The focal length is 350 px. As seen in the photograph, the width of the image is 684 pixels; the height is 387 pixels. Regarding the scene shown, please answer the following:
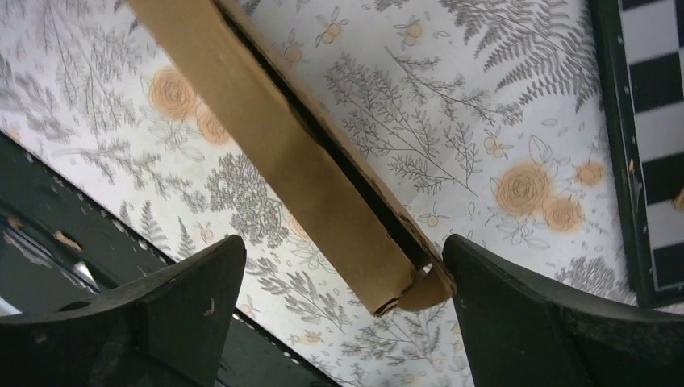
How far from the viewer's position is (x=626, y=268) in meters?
0.295

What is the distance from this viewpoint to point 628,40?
9.61 inches

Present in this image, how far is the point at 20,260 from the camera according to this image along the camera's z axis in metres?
0.295

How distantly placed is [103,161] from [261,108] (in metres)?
0.213

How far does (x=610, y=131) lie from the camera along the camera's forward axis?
0.269 metres

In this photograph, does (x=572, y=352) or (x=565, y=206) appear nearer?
(x=572, y=352)

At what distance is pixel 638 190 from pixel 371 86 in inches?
8.62

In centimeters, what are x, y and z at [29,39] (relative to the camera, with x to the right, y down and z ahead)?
(-24.4, -12.2, 26.7)

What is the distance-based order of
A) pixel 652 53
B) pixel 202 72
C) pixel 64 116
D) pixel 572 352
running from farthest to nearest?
pixel 64 116 → pixel 652 53 → pixel 202 72 → pixel 572 352

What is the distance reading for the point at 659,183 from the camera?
26.2 centimetres

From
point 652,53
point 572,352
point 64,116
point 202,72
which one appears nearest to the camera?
point 572,352

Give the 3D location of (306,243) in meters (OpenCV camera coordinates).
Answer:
(-0.033, 0.039, 0.294)

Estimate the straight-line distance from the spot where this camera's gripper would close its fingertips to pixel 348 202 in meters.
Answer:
0.017

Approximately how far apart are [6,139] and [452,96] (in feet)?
1.180

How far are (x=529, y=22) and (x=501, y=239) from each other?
17.1 cm

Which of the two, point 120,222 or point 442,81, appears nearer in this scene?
point 442,81

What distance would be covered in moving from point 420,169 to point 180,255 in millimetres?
215

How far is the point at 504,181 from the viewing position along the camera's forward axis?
283 mm

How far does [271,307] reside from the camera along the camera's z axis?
11.98 inches

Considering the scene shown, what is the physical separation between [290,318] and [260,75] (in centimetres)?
22.7

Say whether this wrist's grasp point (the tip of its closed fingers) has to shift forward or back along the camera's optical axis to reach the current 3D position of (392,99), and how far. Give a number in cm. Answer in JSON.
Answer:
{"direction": "forward", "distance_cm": 12.3}

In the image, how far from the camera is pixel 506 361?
0.091 m

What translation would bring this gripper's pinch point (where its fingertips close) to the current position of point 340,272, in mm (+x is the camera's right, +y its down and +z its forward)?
(-1, 17, 12)

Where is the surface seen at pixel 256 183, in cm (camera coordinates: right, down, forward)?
(-7.3, -1.2, 28.5)

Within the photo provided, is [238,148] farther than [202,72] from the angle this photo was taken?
Yes

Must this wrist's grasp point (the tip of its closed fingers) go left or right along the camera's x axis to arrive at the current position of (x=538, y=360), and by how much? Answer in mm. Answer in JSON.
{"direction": "right", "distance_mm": 43}

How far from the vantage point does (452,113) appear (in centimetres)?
27.4
